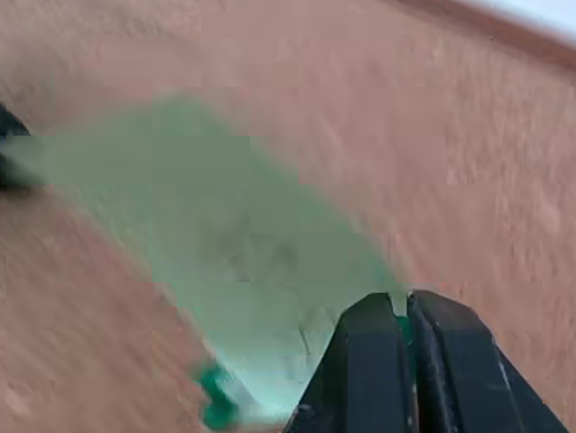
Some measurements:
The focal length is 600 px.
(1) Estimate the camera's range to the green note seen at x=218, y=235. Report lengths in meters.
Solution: 0.149m.
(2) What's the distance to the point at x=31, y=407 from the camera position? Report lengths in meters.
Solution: 0.130m.
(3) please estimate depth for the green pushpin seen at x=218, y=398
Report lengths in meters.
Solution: 0.123m.
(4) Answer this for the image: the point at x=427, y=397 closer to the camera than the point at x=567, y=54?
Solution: Yes.
